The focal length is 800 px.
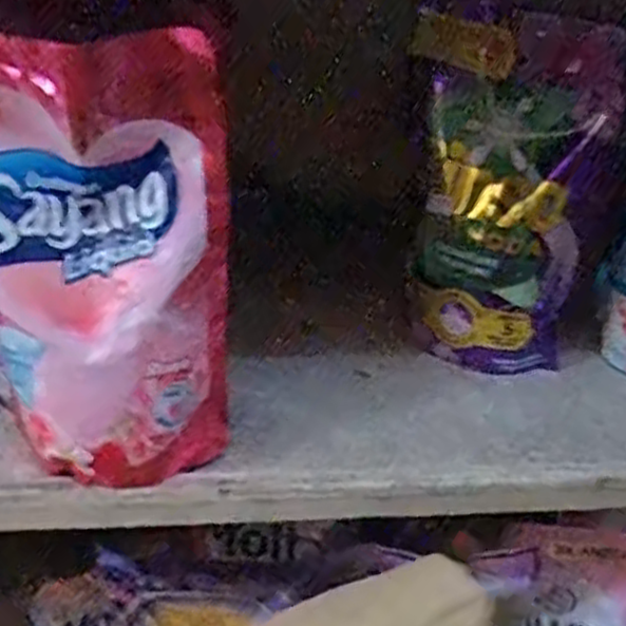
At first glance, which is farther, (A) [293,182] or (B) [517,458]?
(A) [293,182]

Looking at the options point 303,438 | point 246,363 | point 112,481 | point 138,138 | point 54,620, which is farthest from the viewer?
point 54,620

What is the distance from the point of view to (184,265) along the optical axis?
1.292 feet

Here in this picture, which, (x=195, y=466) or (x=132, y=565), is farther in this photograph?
(x=132, y=565)

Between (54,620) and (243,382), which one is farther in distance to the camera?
(54,620)

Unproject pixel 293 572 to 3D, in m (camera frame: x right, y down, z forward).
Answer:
(-0.013, 0.175, 0.544)

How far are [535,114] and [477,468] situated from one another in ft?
0.692

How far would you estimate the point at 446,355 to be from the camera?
0.542 metres

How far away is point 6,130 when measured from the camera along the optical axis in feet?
1.259

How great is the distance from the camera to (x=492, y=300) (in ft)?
1.704

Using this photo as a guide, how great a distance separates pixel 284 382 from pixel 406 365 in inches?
3.31

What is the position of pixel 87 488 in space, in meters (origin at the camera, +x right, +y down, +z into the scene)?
(-0.117, 0.091, 0.423)

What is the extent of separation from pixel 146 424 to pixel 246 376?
0.396 feet

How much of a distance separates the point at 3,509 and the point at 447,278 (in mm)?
295

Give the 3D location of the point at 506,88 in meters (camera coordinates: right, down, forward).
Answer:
(0.116, -0.135, 0.474)

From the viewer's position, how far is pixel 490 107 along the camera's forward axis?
1.589 feet

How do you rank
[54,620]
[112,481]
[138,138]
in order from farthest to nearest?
[54,620], [112,481], [138,138]

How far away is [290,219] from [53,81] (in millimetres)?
211

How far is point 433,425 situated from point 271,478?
0.111m

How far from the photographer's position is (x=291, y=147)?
527mm

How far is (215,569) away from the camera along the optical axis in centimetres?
54.1

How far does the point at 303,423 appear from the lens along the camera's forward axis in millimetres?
491

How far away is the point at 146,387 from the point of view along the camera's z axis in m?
0.404
